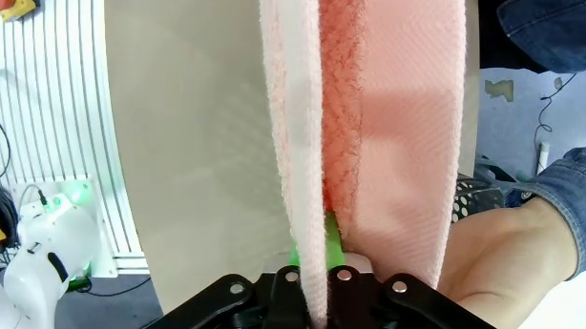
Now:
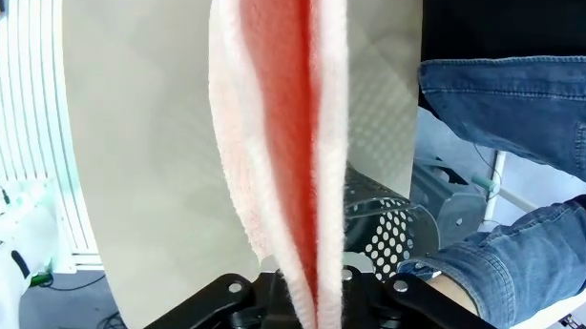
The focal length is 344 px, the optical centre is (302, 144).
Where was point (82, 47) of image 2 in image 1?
[127, 36]
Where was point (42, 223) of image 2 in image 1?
[82, 225]
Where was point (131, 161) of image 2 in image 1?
[180, 156]
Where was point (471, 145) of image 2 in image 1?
[516, 143]
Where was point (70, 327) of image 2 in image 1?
out of view
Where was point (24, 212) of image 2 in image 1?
[62, 213]
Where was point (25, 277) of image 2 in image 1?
[62, 280]
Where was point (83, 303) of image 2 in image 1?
[121, 310]
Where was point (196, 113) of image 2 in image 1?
[250, 102]
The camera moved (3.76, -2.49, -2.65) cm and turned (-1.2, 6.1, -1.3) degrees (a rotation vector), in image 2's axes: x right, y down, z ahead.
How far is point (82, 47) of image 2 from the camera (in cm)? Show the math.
In image 1: (127, 36)
Lens distortion: too large to triangulate
Depth by eye ≈ 43.8 cm
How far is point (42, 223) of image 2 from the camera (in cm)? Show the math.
In image 1: (82, 225)
Lens distortion: too large to triangulate
Depth by eye ≈ 57.7 cm
